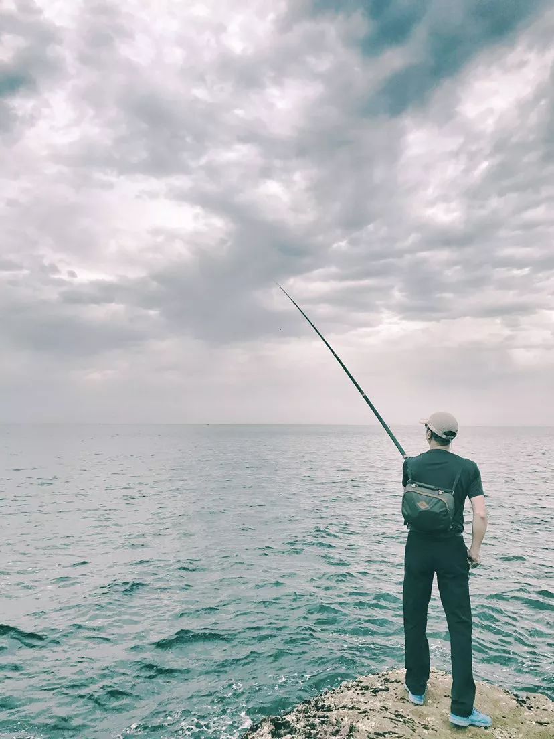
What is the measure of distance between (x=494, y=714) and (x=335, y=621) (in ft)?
16.6

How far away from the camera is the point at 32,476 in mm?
44906

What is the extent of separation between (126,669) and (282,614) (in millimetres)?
3533

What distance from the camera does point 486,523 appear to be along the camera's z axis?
4660 mm

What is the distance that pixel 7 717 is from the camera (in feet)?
21.8

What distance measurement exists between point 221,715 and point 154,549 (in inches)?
420

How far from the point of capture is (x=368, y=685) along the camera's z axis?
5852mm

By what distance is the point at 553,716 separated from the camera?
515 centimetres

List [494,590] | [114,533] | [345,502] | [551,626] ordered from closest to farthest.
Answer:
[551,626], [494,590], [114,533], [345,502]

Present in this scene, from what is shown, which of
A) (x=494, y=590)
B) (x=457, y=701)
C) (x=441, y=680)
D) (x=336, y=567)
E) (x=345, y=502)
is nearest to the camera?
(x=457, y=701)

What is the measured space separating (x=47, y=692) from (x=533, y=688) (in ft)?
25.3

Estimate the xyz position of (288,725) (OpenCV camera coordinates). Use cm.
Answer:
(13, 407, 515)

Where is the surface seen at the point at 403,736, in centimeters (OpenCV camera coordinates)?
(127, 371, 455)

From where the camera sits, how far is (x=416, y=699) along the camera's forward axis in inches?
205

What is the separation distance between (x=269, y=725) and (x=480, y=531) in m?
3.37

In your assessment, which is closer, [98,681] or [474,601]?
[98,681]

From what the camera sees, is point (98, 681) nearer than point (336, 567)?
Yes

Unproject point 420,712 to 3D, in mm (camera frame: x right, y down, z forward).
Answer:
(1604, 3833, 5031)

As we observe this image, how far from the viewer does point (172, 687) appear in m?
7.34

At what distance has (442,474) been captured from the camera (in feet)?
16.1

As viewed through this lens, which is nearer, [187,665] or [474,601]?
[187,665]

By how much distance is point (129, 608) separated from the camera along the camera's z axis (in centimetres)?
1075

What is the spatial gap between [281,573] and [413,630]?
876 centimetres
